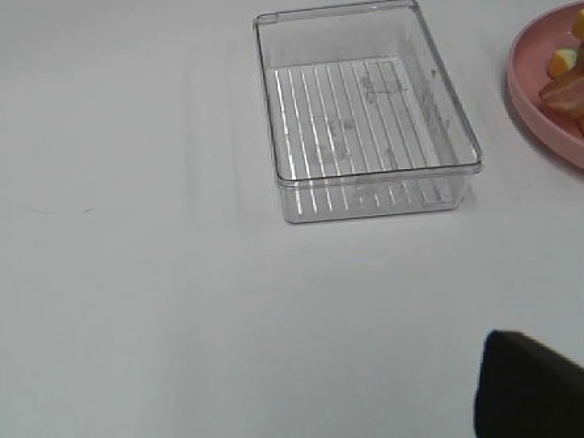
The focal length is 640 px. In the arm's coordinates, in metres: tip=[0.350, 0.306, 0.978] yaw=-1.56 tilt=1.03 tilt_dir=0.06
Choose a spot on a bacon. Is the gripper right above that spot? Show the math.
Bacon: pixel (578, 93)
Going straight down, the gripper lands: below the picture
Error right in the picture ≈ 0.243 m
Error up in the picture ≈ 0.302 m
Picture right, in the arm's axes = (cos(yaw), sin(yaw)) = (cos(-1.56), sin(-1.56)) = (0.011, -1.000)
Picture up, in the arm's axes = (-sin(yaw), cos(yaw)) = (1.000, 0.011)
Move = error right · picture right + error up · picture up = 0.243 · (0.011, -1.000) + 0.302 · (1.000, 0.011) = (0.305, -0.240) m
New position = tip + move = (0.350, 0.306) + (0.305, -0.240) = (0.655, 0.066) m
Distance to move = √(0.305² + (-0.240)²) = 0.388 m
Lined up (within 0.02 m)? 0.388 ≥ 0.02, so no
